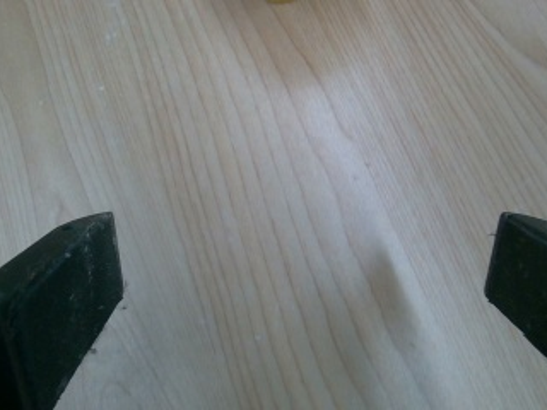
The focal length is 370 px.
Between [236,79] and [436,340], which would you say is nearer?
[436,340]

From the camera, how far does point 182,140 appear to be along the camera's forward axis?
0.542 feet

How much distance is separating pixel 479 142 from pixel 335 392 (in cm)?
11.9

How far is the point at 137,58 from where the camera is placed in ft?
0.571

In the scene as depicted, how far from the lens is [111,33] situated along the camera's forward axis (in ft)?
0.581

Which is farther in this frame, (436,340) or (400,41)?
(400,41)

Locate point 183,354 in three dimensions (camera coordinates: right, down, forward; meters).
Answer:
(-0.036, 0.060, 0.149)

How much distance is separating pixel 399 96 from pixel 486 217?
63 millimetres

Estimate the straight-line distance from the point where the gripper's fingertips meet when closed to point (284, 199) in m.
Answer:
0.047

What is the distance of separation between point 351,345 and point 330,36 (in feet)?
0.445

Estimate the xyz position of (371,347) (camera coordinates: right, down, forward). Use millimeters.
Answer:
(38, 56, 145)

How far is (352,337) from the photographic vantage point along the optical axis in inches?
5.77

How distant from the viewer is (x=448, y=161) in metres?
0.157

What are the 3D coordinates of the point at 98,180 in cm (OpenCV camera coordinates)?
(-7.7, -1.1, 16.4)

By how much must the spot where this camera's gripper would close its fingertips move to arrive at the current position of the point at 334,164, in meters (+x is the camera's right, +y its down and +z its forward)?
(0.017, -0.024, 0.047)

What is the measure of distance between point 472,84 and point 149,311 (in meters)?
0.170

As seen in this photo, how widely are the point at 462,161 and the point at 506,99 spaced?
0.035 metres

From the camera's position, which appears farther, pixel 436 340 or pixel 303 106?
pixel 303 106

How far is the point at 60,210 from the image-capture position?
16.2 cm

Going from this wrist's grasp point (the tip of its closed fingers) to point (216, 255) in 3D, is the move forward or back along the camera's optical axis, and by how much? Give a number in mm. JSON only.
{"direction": "forward", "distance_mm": 43}

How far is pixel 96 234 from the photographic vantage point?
0.268 ft

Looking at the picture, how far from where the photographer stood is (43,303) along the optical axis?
6.3 cm

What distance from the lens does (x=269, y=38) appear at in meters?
0.172

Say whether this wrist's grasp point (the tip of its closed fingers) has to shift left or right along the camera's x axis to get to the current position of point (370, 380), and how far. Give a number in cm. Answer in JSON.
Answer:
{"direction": "right", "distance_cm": 2.9}

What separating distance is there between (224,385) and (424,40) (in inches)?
6.77
